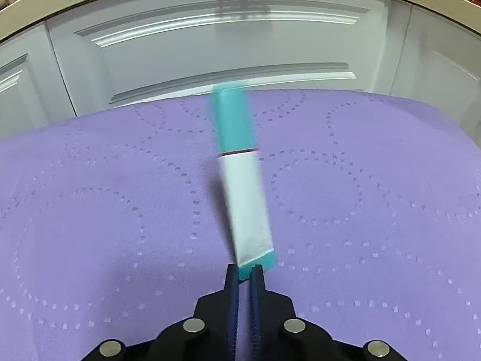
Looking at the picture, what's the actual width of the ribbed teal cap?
0.7 inches

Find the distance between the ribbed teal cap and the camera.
4.8 inches

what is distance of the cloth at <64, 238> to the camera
5.6 inches

